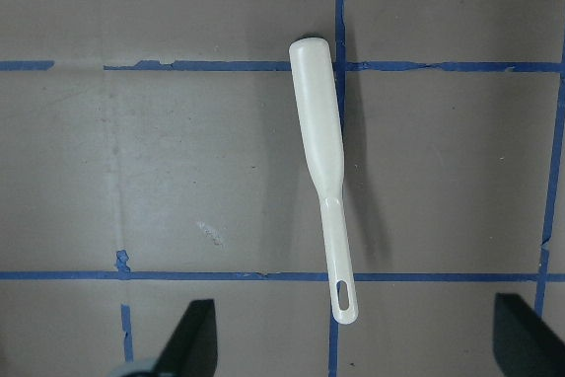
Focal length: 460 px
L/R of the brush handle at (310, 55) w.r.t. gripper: left
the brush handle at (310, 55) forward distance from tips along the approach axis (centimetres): 29.5
